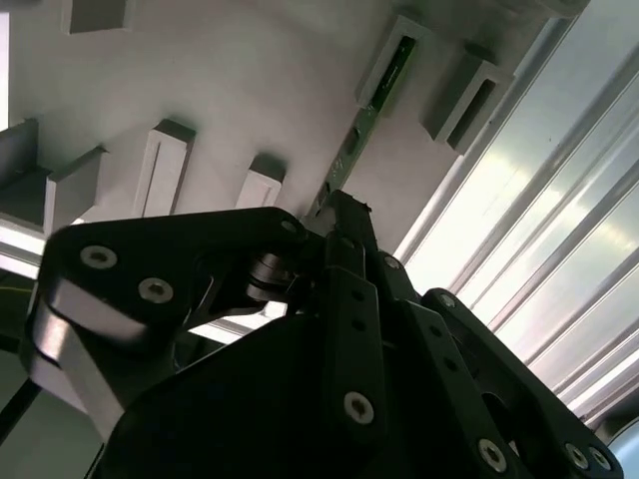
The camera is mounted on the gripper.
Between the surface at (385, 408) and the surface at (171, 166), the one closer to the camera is the surface at (385, 408).
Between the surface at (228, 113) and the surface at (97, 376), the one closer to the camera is the surface at (97, 376).
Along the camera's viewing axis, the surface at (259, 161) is 20 centimeters out.
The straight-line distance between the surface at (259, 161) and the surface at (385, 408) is 15 centimeters.
